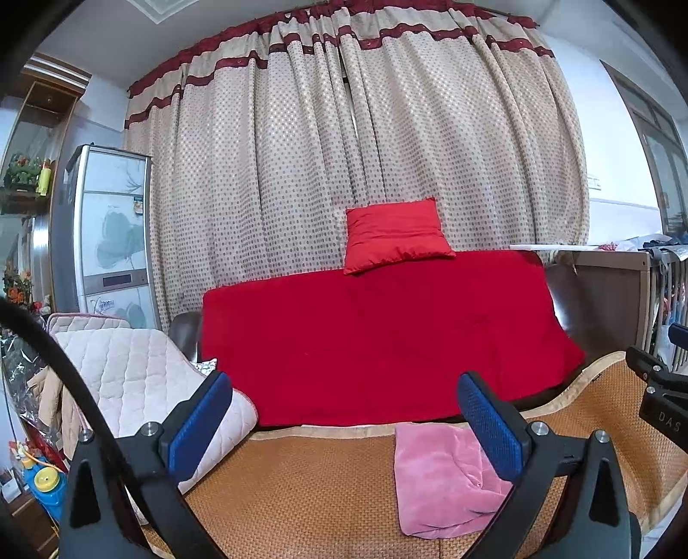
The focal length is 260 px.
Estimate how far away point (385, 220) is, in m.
1.033
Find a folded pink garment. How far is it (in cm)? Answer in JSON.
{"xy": [439, 477], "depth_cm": 35.8}
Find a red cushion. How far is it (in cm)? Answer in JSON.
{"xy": [394, 234], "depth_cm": 96.1}
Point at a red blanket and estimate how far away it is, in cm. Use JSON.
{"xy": [387, 336], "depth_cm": 82.3}
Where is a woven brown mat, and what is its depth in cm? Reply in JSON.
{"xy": [323, 486], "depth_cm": 45.6}
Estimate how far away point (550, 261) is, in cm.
94.4
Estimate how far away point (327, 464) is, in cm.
53.2
